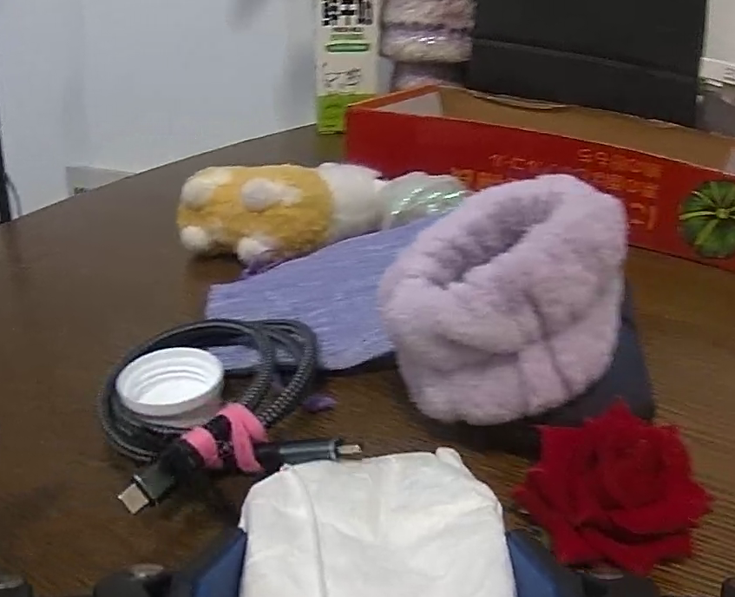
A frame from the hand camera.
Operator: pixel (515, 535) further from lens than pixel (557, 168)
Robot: nope
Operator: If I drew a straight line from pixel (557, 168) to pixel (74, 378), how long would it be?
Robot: 34.0 cm
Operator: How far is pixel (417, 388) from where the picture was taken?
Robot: 21.8 cm
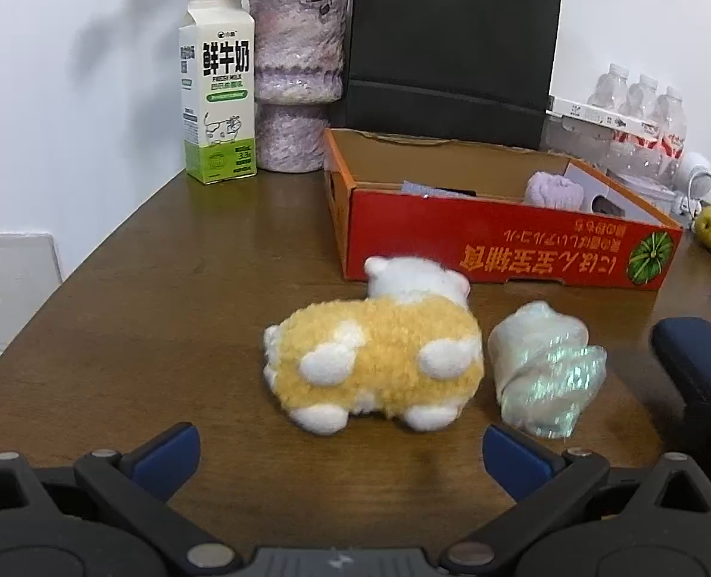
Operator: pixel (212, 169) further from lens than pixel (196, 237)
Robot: yep
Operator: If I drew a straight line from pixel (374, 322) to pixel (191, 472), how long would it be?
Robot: 10.3 cm
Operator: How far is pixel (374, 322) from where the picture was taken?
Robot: 19.6 cm
